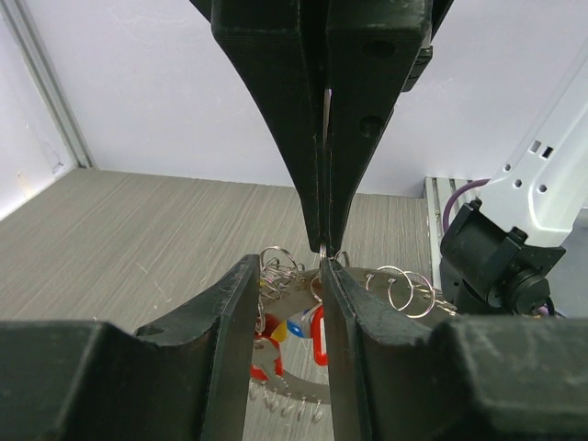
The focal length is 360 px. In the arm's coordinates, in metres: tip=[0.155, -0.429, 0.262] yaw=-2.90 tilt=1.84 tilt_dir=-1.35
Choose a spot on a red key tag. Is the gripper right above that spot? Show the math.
Red key tag: pixel (317, 326)
Spot straight below the gripper: (288, 263)
Error right in the picture ≈ 0.011 m
Error up in the picture ≈ 0.006 m (as if seen from straight overhead; perspective puts the point's pixel below the landing spot)
Picture right, in the arm's axes = (cos(yaw), sin(yaw)) = (cos(-2.90), sin(-2.90)) = (-0.971, -0.239)
Picture up, in the arm's axes = (-sin(yaw), cos(yaw)) = (0.239, -0.971)
Move = error right * picture right + error up * picture up = 0.011 * (-0.971, -0.239) + 0.006 * (0.239, -0.971) = (-0.009, -0.008) m
Goal = tip + move = (0.155, -0.429) + (-0.009, -0.008) = (0.146, -0.437) m
Distance to move = sqrt((-0.009)^2 + (-0.008)^2) = 0.012 m
Lined up (within 0.02 m)? 0.012 < 0.02, so yes
